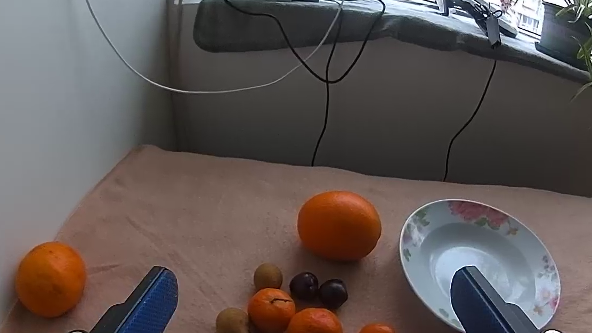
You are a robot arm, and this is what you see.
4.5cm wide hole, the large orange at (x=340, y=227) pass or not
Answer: No
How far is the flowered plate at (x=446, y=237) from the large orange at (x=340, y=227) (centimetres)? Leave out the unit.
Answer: 13.0
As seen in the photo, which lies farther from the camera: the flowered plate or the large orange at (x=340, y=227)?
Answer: flowered plate
